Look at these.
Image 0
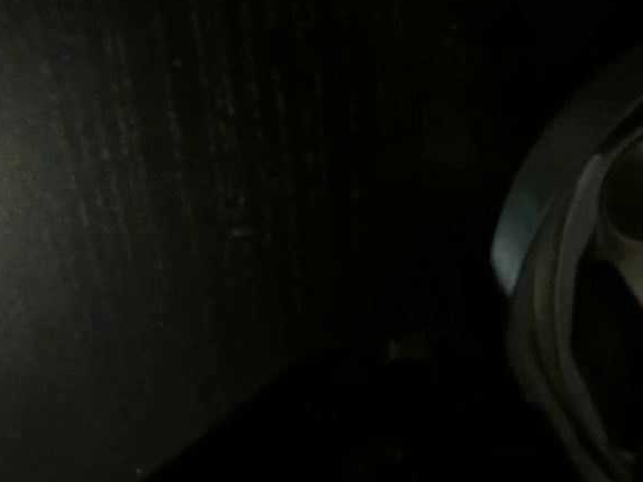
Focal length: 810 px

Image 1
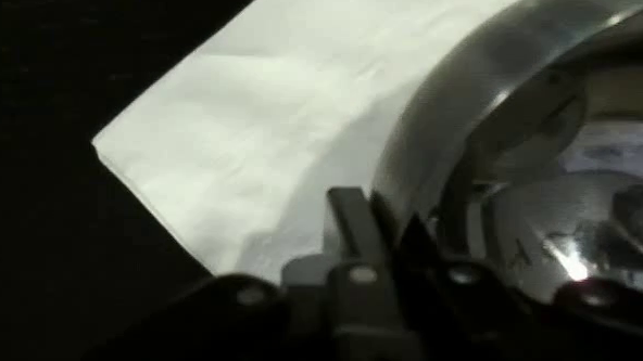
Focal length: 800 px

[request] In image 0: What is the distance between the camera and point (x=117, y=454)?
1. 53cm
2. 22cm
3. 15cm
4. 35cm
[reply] 2
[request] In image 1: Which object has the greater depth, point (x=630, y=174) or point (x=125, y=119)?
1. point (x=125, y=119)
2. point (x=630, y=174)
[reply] 1
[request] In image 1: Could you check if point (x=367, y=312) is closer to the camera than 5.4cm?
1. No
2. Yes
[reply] 1
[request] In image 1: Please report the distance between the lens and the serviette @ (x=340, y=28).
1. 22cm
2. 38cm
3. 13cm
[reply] 1
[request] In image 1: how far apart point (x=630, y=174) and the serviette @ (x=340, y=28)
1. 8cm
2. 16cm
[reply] 1
